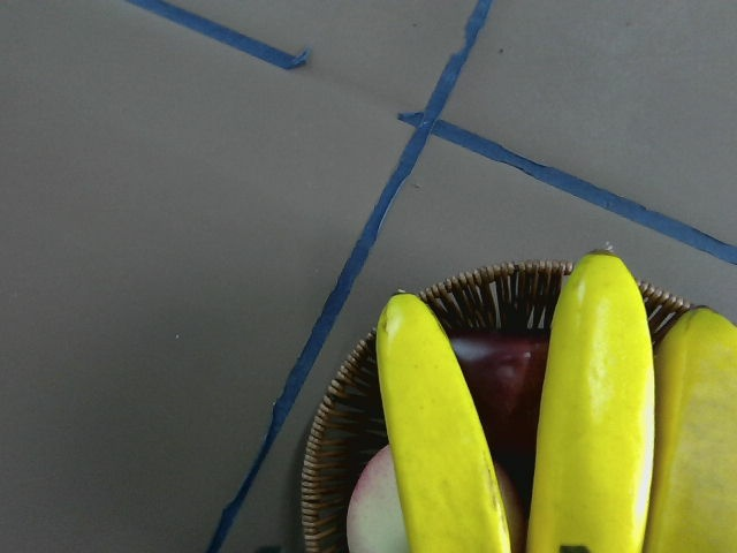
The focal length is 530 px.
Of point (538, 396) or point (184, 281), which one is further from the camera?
point (184, 281)

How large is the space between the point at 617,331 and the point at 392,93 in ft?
0.635

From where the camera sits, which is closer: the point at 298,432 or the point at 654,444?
the point at 654,444

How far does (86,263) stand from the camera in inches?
13.18

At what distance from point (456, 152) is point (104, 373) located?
0.252 metres

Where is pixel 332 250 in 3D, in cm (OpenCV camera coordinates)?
(-2.2, -1.4, 31.7)

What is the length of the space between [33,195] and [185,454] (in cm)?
19.3

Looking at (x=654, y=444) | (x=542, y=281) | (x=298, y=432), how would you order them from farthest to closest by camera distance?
(x=298, y=432) > (x=542, y=281) > (x=654, y=444)

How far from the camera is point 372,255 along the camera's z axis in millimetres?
314

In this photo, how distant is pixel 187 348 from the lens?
32.2cm

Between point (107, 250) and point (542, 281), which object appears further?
point (107, 250)

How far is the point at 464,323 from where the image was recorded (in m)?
0.279

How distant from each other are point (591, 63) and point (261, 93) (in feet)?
0.648

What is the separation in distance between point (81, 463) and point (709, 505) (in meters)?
0.327

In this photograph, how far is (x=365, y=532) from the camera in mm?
230

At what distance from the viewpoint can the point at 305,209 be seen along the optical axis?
1.054 feet

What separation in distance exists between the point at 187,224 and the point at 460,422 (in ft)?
0.700

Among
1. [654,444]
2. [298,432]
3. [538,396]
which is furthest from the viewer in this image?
[298,432]

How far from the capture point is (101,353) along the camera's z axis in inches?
12.92

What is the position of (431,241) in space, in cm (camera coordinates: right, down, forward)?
(3.6, -2.0, 31.0)

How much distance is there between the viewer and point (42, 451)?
32.6 cm

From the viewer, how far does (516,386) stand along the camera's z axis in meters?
0.236

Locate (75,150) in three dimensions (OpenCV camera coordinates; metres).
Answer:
(-0.190, -0.080, 0.343)
